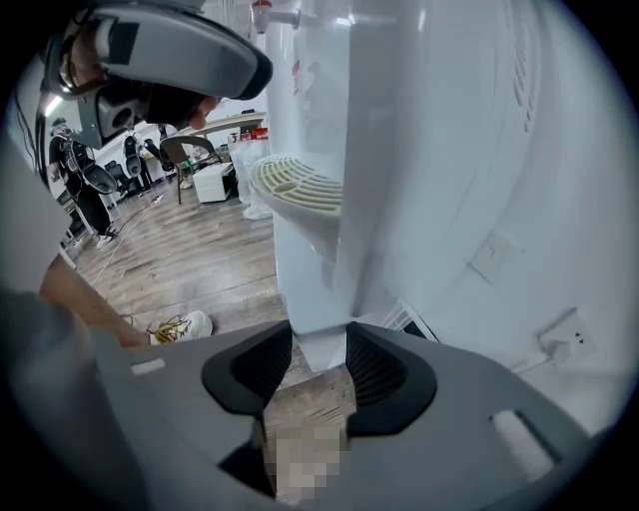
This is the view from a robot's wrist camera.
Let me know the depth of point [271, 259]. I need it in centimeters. About 63.9 cm
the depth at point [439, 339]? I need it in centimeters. About 29.3 cm
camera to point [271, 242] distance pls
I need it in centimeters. About 73.0 cm
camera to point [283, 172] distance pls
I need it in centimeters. About 13.1 cm
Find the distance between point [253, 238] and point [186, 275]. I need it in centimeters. About 37.7 cm
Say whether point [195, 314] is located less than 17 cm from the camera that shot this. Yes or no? No
